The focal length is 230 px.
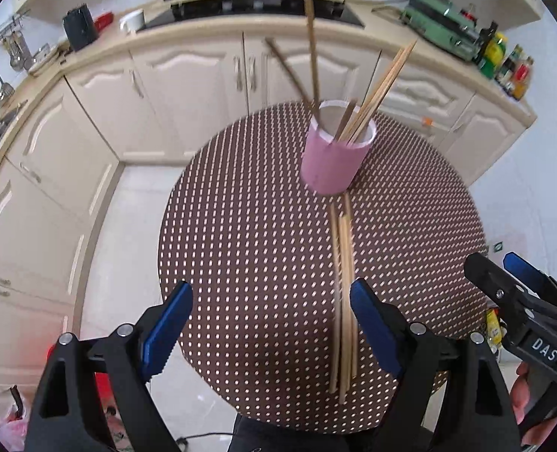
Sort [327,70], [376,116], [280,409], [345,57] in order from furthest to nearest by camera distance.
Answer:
[327,70] > [345,57] > [376,116] > [280,409]

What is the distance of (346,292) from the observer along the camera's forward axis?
10.65 inches

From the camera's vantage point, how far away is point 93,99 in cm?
63.6

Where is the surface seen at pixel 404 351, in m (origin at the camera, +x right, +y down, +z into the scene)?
(0.044, 0.044, 0.064)

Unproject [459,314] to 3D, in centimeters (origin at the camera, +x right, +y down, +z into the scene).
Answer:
(28.3, 13.9, 25.9)

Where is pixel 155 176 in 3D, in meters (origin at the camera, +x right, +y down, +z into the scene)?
(-0.678, -0.270, 1.130)

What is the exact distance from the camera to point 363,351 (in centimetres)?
24.4

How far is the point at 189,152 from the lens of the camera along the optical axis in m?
1.01

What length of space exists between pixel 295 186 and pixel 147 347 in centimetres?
29.3

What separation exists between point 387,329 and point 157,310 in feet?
0.29

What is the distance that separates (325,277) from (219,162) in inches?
9.06

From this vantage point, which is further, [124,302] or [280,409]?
[124,302]

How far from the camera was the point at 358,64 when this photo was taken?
0.53 meters

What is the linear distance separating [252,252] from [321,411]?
0.22 m

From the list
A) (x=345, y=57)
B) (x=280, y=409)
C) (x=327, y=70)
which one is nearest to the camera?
(x=280, y=409)

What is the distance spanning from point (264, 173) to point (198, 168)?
104mm

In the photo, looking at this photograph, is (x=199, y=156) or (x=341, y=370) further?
(x=199, y=156)

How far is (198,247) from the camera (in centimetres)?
28.9

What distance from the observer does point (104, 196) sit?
979 mm

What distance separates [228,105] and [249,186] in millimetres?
579

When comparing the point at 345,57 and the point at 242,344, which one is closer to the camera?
the point at 242,344

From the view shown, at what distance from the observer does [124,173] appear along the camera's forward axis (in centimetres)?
113.0

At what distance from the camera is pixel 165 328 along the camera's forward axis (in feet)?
0.25
